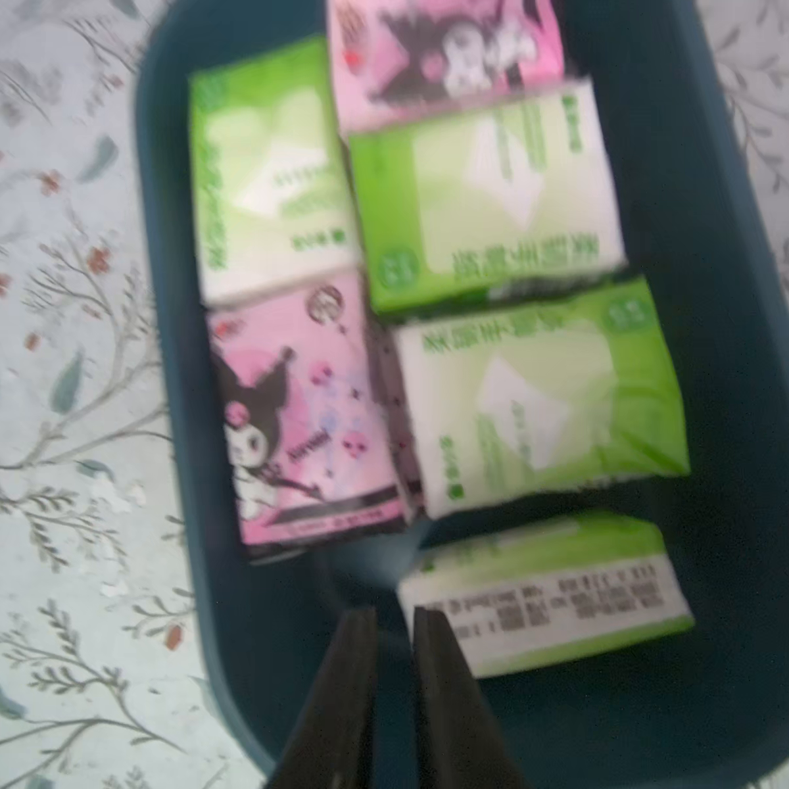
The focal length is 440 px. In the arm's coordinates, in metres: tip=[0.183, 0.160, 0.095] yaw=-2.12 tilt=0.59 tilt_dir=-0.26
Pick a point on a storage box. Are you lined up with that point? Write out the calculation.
Storage box: at (758, 340)
Spot straight below the gripper: (419, 579)
Offset right in the picture ≈ 0.085 m
Offset up in the picture ≈ 0.064 m
Picture right, in the arm's axes = (cos(yaw), sin(yaw)) = (cos(-2.12), sin(-2.12)) = (-0.522, -0.853)
Picture up, in the arm's axes = (-sin(yaw), cos(yaw)) = (0.853, -0.522)
Move = offset right × picture right + offset up × picture up = 0.085 × (-0.522, -0.853) + 0.064 × (0.853, -0.522) = (0.010, -0.106) m
Target = tip + move = (0.183, 0.160) + (0.010, -0.106) = (0.193, 0.054) m
Distance to move = √(0.010² + (-0.106)²) = 0.106 m
Lined up (within 0.02 m)? 0.106 ≥ 0.02, so no
